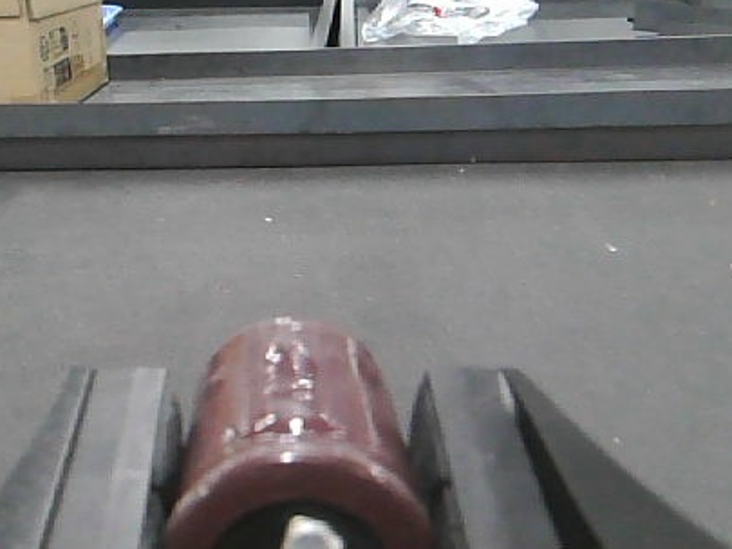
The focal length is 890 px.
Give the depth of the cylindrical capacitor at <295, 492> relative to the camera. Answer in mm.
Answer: 94
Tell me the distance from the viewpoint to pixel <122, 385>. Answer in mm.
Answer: 103
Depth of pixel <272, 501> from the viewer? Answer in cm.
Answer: 9.3
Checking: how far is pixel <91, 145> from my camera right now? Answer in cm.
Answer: 88.2
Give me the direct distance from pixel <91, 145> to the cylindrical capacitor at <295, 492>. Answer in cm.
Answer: 84.8
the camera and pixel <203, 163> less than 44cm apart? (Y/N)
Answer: N.
